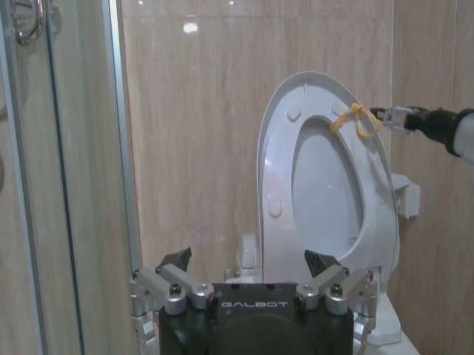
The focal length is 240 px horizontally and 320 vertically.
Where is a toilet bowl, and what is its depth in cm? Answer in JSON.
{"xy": [326, 194], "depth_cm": 71.4}
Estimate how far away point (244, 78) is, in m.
0.933
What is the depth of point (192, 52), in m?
0.900
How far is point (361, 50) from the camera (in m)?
0.986
